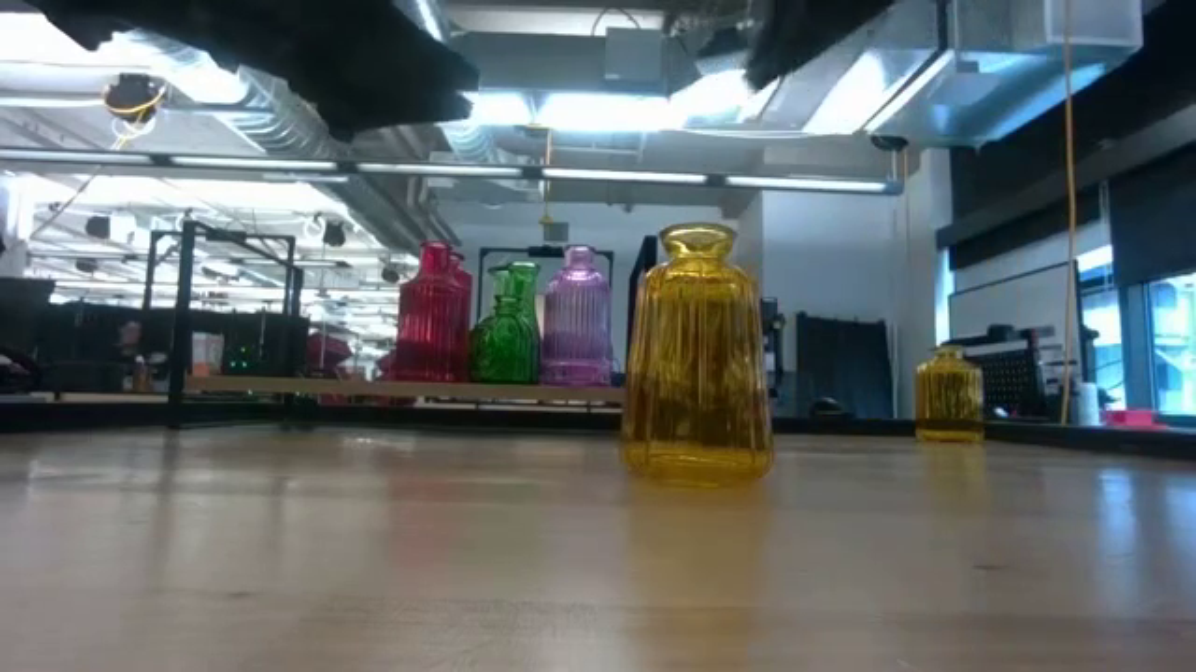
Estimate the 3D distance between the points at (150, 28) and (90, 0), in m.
0.03
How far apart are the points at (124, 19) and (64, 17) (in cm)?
2.6
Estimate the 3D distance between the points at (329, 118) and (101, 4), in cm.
12.2
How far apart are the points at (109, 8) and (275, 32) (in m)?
0.09
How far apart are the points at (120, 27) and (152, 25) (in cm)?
6.8
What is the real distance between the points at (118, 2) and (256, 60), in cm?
6.7
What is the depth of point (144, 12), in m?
0.32
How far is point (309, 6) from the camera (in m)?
0.27
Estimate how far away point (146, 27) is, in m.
0.33
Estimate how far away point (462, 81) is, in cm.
34.9
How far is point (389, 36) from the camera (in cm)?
33.2
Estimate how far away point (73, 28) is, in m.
0.32
